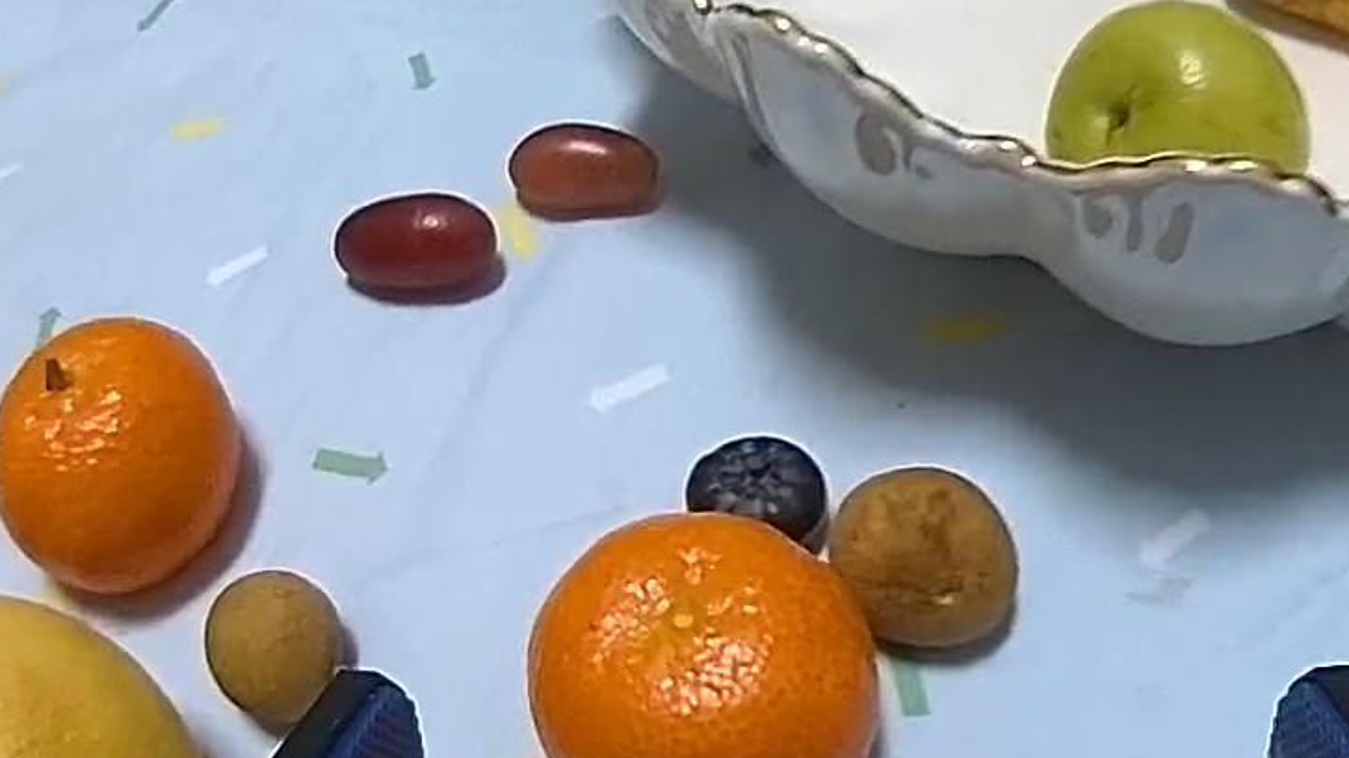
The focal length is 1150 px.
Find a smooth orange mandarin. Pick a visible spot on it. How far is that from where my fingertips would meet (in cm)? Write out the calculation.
Where the fingertips would meet: at (854, 675), depth ≈ 12.9 cm
Smooth orange mandarin: at (697, 656), depth ≈ 13.4 cm
Forward = object depth - fingertip depth = 13.4 - 12.9 = 0.5 cm
Right of the fingertips ≈ -1.9 cm
Down from the fingertips ≈ -0.1 cm
Distance = √(forward² + right² + down²) = √(0.5² + (-1.9)² + (-0.1)²) = 2.0 cm
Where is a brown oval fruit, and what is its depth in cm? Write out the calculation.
Pixel: (915, 539)
Edge pixels: (877, 474), (976, 640)
Size in pixels = √((976 - 877)² + (640 - 474)²) = 193 px
Actual size ≈ 2.8 cm
Distance from the camera = focal length · actual size / size in pixels = 1150 · 2.8 / 193 = 16.7 cm
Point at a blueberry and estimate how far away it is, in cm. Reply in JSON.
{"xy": [770, 482], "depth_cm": 17.7}
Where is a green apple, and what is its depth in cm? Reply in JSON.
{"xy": [1173, 78], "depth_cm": 18.2}
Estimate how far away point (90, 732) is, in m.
0.113
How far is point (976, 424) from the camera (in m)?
0.197
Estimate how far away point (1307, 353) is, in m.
0.205
